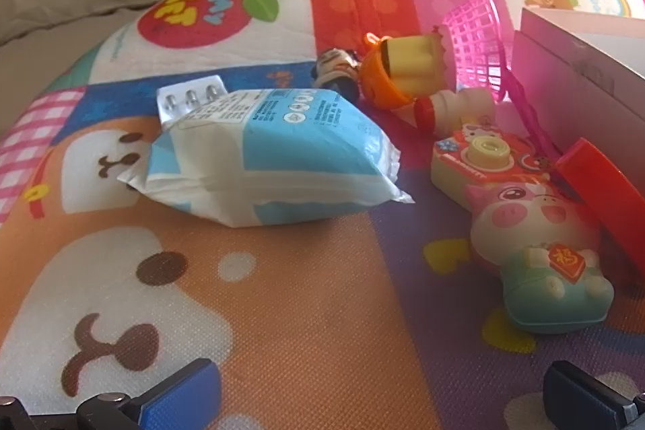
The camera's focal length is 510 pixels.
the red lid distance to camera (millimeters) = 172
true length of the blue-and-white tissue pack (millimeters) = 108
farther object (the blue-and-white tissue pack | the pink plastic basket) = pink plastic basket
